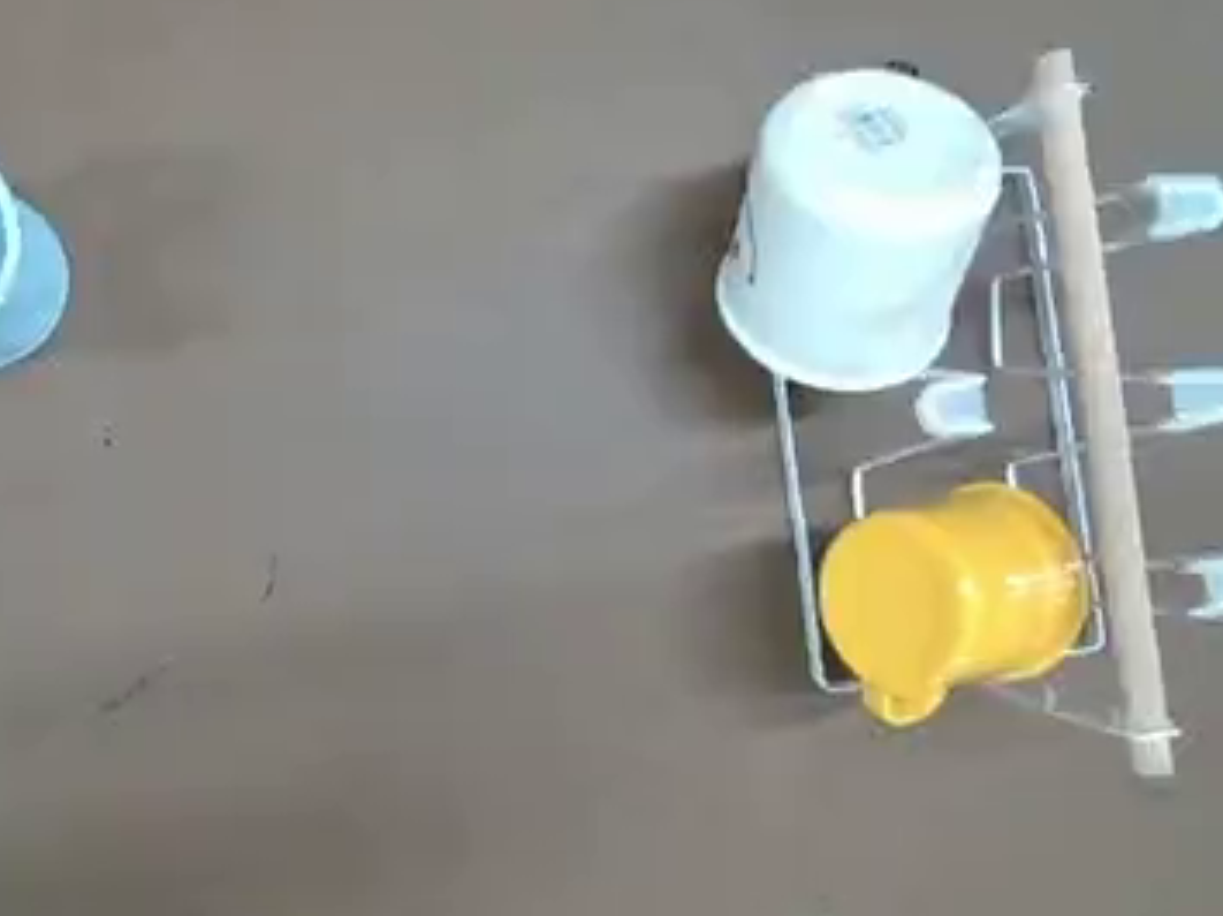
Distance of the yellow IKEA cup at (958, 592) from the lens? I need it in inches.
Answer:
around 18 inches
How wide do my fingers need to spread to hold the yellow IKEA cup at (958, 592)? I need it in inches.
Answer:
around 3 inches
Actual length of the yellow IKEA cup at (958, 592), please. I need it in inches.
Answer:
around 4 inches
